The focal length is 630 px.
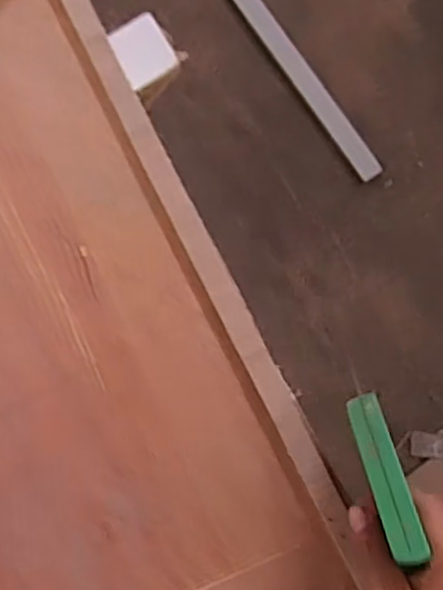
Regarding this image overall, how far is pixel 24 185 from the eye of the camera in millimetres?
524

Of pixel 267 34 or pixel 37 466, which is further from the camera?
pixel 267 34

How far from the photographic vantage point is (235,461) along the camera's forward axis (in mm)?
529

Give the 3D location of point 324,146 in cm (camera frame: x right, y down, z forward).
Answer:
(19.2, -28.4, 129.7)

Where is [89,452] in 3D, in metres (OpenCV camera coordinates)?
(-0.113, 0.134, 0.520)

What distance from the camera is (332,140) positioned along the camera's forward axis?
130.0 cm

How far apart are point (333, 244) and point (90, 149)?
836 millimetres

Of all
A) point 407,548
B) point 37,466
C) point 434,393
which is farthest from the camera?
point 434,393

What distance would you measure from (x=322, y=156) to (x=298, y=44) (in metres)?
0.231

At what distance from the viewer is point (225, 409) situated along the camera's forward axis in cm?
52.9

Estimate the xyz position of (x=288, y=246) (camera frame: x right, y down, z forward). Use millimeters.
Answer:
(127, -93, 1310)

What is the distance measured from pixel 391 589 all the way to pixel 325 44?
44.67 inches

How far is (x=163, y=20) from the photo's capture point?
1.311m

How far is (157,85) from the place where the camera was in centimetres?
55.2

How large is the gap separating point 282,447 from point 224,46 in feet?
3.270

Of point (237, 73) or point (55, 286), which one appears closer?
point (55, 286)

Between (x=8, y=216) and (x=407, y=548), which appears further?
(x=8, y=216)

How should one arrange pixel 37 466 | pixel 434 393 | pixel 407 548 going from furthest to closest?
pixel 434 393 → pixel 37 466 → pixel 407 548

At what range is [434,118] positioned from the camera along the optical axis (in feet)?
4.329

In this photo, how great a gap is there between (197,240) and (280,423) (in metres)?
0.164

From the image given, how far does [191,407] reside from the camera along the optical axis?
529 mm

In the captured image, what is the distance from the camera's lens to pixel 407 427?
1.268m

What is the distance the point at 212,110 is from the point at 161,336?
0.889 m
